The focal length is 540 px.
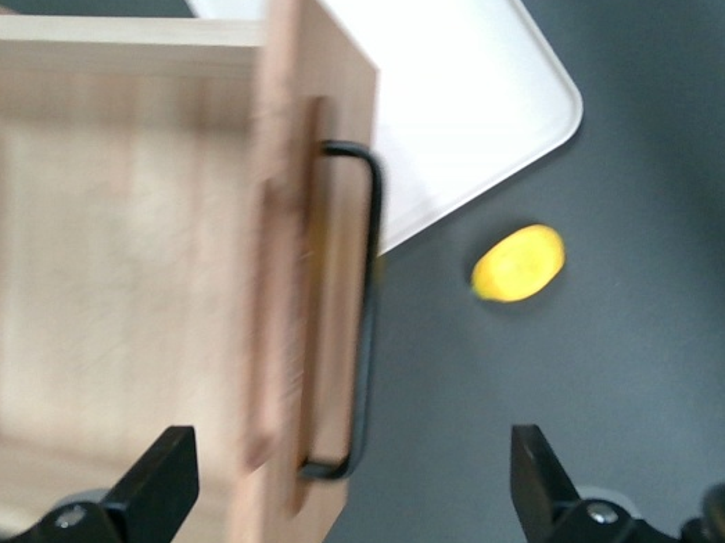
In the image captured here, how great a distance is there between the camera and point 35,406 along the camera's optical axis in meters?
0.385

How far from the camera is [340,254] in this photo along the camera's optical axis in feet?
0.939

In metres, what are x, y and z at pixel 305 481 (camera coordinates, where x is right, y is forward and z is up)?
(-0.029, 0.277, -0.107)

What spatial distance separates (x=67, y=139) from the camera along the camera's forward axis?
1.159 feet

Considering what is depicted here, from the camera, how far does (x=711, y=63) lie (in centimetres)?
42.5

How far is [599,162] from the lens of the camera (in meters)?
0.459

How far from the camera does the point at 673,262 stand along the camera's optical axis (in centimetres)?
45.0

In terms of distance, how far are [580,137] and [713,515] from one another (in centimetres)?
42.5

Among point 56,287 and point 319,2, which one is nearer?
point 319,2

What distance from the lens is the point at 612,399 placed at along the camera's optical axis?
476 mm

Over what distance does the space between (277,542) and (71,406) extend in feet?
0.677

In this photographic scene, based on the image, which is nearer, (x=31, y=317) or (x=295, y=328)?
(x=295, y=328)

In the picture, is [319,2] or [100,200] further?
[100,200]

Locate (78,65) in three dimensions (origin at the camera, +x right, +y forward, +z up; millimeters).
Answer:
(-172, 323, 125)

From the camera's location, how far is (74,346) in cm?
37.1

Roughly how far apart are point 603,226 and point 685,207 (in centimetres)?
6.8

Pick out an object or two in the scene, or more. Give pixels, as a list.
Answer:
- handle [365,308]

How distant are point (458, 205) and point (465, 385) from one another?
0.173 m
